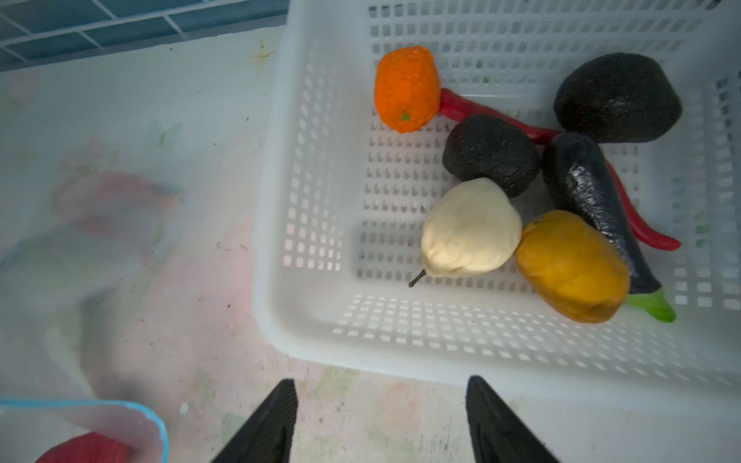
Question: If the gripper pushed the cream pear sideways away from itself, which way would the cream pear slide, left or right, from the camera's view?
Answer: right

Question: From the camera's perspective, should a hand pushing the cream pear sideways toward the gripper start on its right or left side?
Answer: right

